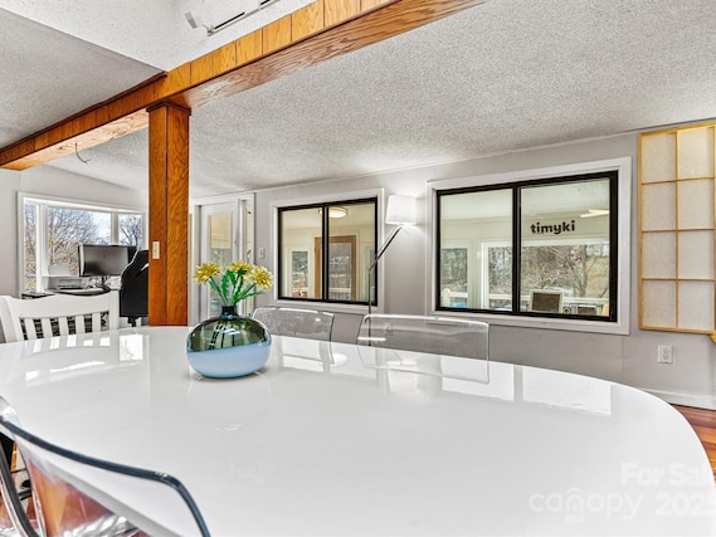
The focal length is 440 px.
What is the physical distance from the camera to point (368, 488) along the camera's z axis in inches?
22.8

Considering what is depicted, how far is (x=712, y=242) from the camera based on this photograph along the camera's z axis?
3.09m

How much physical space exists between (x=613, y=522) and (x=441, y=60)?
8.38 ft

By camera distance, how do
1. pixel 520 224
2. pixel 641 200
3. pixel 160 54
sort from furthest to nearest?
pixel 520 224 → pixel 641 200 → pixel 160 54

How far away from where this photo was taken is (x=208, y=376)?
45.2 inches

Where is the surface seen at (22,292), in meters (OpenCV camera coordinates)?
(-3.85, 0.27, 4.98)

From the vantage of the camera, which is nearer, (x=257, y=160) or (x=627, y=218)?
(x=627, y=218)

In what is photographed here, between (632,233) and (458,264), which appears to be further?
(458,264)

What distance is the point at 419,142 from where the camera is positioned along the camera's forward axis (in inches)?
149

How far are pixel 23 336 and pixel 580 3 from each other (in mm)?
2872

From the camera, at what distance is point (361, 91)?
9.83ft

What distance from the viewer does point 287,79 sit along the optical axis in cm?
295

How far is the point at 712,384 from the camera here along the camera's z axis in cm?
310

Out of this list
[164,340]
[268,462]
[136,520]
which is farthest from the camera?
[164,340]

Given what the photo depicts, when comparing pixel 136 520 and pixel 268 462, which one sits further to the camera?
pixel 268 462

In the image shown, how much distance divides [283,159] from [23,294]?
323 centimetres

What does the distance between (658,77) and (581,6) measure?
2.81 ft

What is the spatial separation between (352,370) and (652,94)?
275 centimetres

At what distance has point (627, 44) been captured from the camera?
230 cm

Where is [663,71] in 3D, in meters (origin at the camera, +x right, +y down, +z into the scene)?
(1.71, -1.11, 2.51)

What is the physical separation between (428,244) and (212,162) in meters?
2.53

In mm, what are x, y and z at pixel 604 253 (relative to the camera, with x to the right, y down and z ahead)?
(1936, -120, 3512)

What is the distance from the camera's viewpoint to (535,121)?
10.6ft
